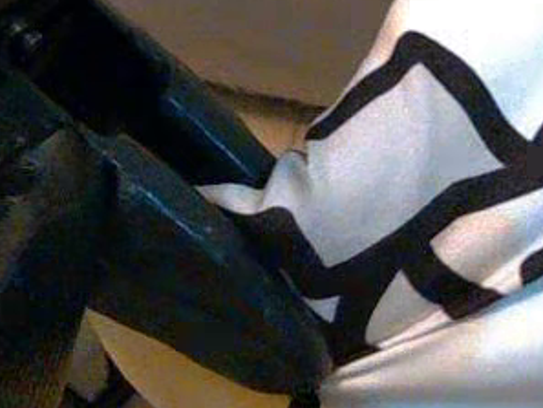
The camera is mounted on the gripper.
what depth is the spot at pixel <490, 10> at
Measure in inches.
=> 4.9
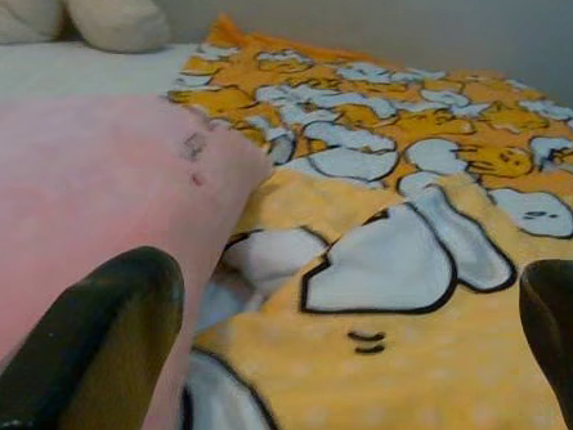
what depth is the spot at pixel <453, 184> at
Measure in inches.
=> 17.5
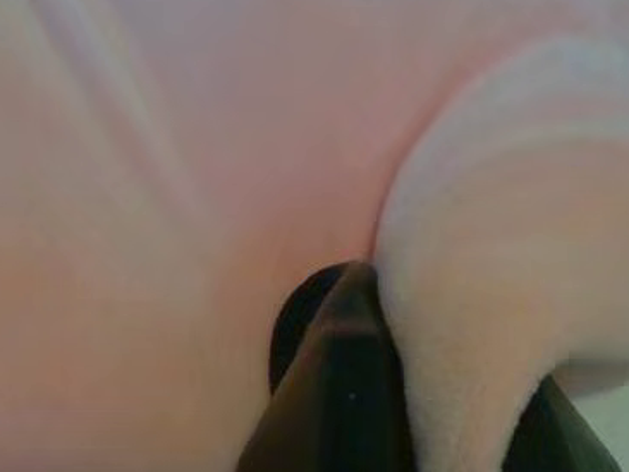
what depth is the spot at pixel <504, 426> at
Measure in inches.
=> 2.4
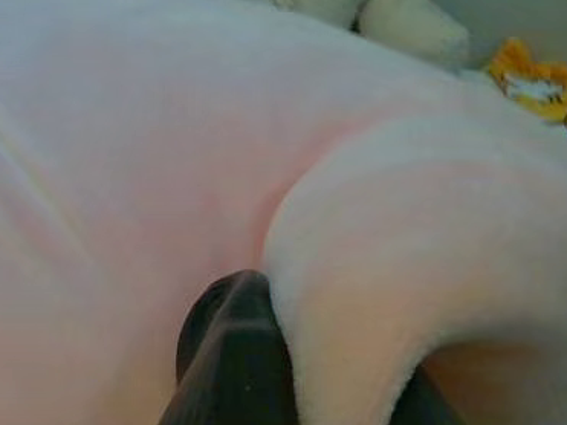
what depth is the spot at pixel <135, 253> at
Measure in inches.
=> 4.5
